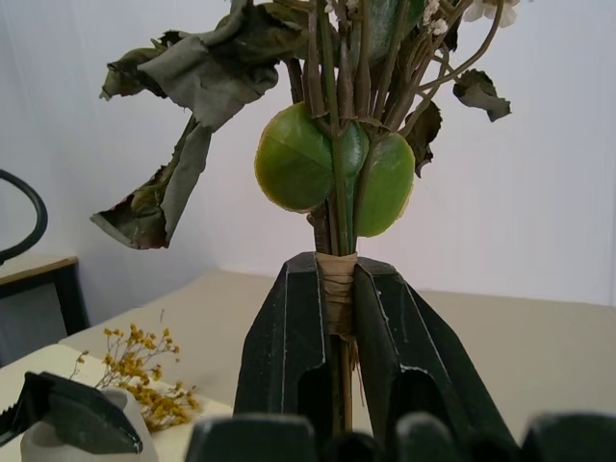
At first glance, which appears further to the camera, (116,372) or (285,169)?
(116,372)

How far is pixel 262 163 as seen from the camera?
91 millimetres

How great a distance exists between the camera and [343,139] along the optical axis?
0.088 m

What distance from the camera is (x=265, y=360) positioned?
62 mm

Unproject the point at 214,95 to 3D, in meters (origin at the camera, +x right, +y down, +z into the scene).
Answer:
(-0.021, -0.032, 0.091)

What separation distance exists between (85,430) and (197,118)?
0.166 metres

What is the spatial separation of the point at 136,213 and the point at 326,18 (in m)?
0.065

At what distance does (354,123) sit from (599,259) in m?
0.595

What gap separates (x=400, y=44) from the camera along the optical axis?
90 millimetres

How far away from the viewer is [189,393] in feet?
1.460

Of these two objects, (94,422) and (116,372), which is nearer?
(94,422)

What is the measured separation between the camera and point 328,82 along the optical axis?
0.084 m

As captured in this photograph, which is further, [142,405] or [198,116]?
[142,405]

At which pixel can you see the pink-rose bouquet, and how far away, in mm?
[337,173], 88 mm

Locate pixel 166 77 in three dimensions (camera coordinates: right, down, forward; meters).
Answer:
(-0.031, -0.035, 0.087)

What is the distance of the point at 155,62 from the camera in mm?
87

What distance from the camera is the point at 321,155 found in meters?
0.087

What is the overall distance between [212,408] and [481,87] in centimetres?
41.4
